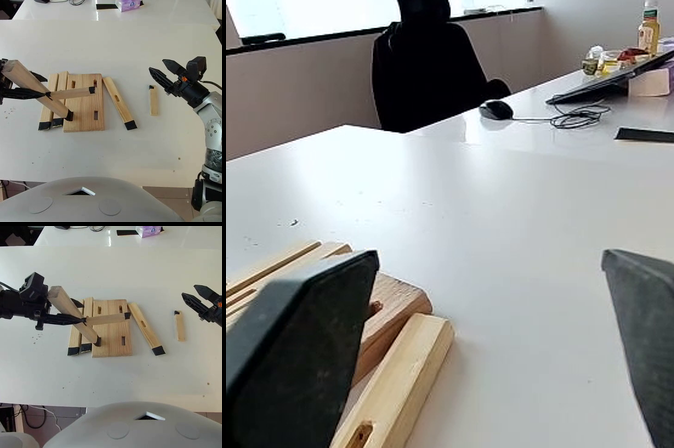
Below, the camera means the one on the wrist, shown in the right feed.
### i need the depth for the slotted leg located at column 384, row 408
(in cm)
22.6 cm.

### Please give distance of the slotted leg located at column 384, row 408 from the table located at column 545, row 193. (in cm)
35.6 cm.

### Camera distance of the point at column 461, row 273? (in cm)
37.2 cm.

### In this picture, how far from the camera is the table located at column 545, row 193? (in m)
0.497 m.

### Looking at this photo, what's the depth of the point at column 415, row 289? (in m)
0.321 m.

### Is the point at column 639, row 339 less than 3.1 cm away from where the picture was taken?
No.

